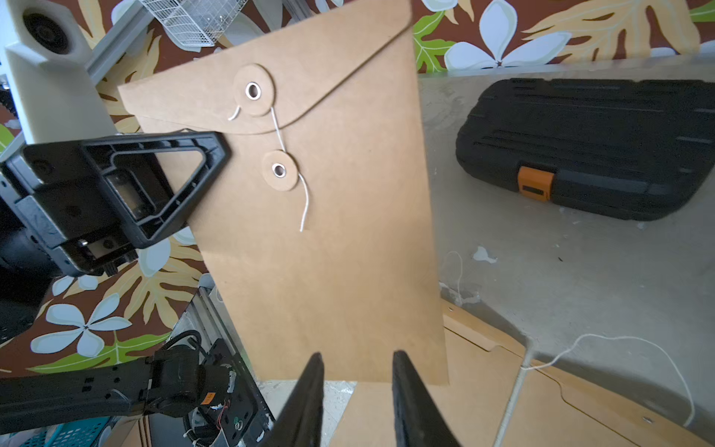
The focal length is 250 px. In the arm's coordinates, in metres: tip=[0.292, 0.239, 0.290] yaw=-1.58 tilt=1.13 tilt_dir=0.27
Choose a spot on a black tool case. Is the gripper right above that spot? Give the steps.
Black tool case: at (580, 148)
Going straight down, the gripper lands at: (437, 383)
Gap right in the image ≈ 0.177 m
Gap up in the image ≈ 0.221 m
Image right, in the arm's axes = (cos(yaw), sin(yaw)) = (cos(-1.58), sin(-1.58)) = (-0.009, -1.000)
Image up, in the arm's axes = (-sin(yaw), cos(yaw)) = (1.000, -0.009)
Move = gap right × image right + gap up × image up = 0.177 × (-0.009, -1.000) + 0.221 × (1.000, -0.009) = (0.219, -0.179) m
New position = tip + move = (0.292, 0.239) + (0.219, -0.179) = (0.511, 0.060) m
Distance to move = √(0.219² + (-0.179)²) = 0.283 m
Lined up (within 0.02 m)? 0.283 ≥ 0.02, so no
